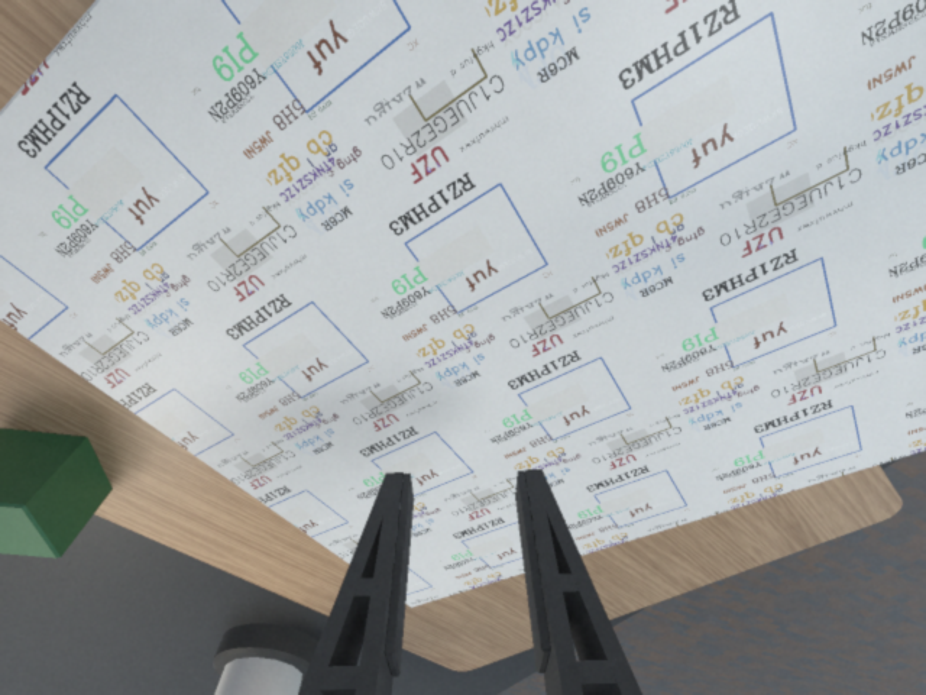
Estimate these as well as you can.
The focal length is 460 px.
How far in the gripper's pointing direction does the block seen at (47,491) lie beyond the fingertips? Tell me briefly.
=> Estimated 2.9 inches.
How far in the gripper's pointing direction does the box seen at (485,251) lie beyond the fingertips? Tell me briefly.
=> Estimated 1.5 inches.
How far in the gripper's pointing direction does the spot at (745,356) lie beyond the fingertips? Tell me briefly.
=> Estimated 1.4 inches.
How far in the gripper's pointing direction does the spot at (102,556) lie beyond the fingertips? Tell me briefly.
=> Estimated 4.3 inches.
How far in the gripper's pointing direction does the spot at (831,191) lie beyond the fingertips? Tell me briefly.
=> Estimated 1.5 inches.
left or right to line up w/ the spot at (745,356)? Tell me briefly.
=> Should be right.
